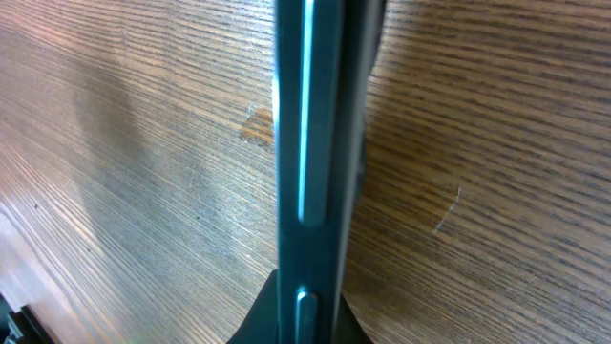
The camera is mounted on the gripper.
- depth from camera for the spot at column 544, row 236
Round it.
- roughly 3 in
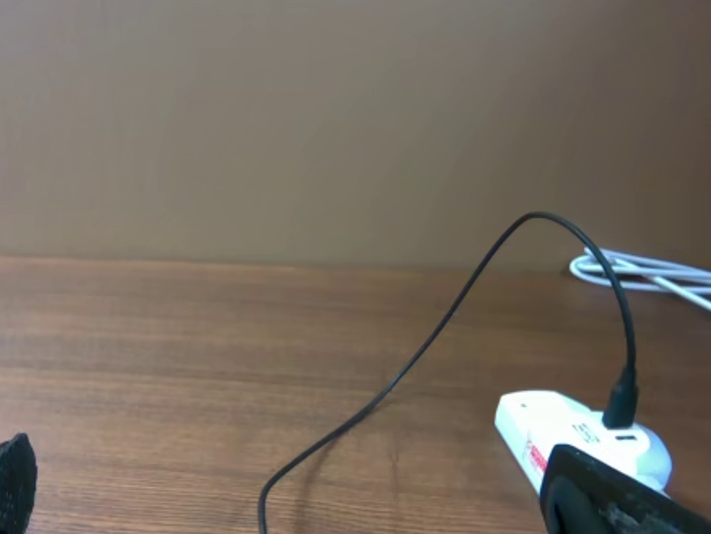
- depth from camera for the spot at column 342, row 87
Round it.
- roughly 22 in
